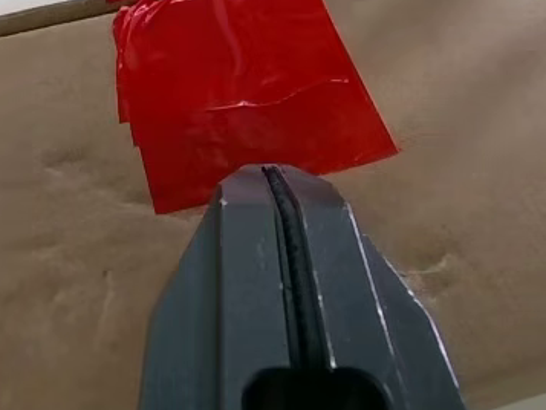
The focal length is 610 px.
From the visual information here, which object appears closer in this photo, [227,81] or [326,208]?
[326,208]

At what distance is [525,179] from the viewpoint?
0.11 m

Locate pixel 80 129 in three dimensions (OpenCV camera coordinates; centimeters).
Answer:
(-3.8, -1.5, 11.5)

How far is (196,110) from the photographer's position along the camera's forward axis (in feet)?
0.38

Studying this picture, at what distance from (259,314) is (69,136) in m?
0.07

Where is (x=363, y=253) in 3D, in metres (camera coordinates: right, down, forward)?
(0.010, 0.005, 0.069)

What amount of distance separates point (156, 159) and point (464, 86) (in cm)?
6.3

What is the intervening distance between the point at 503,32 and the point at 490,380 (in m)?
0.07

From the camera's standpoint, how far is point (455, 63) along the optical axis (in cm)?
12.5

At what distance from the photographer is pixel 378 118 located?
4.65 inches

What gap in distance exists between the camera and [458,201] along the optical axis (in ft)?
0.36

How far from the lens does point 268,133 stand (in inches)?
4.51

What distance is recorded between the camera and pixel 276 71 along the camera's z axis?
121 millimetres

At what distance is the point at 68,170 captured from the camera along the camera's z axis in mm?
110

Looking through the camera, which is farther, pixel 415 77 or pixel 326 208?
pixel 415 77

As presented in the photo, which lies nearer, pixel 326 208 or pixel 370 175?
pixel 326 208

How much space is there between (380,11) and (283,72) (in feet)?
0.09

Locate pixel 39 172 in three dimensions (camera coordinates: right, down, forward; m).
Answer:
(-0.044, -0.006, 0.110)

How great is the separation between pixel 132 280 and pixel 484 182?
0.211 feet

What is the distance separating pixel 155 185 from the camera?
0.11 metres
